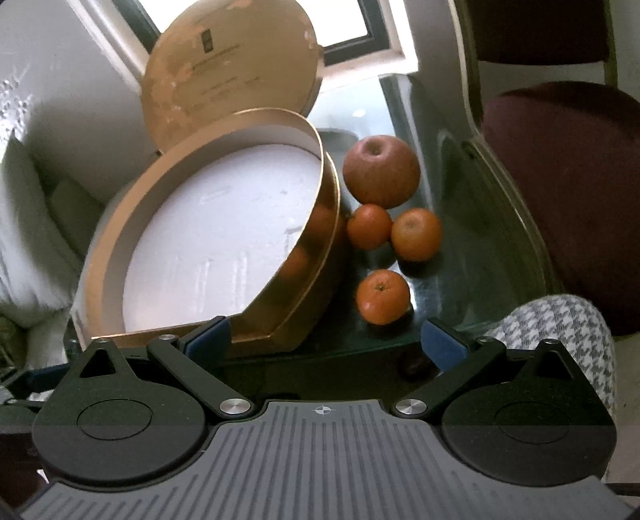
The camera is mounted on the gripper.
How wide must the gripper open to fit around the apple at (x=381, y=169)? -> The apple at (x=381, y=169) measures 7.5 cm across.
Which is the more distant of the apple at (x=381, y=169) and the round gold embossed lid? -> Of the apple at (x=381, y=169) and the round gold embossed lid, the one sitting further away is the round gold embossed lid.
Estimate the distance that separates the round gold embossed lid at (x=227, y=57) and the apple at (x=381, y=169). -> Measured point to point, the round gold embossed lid at (x=227, y=57) and the apple at (x=381, y=169) are 34.7 cm apart.
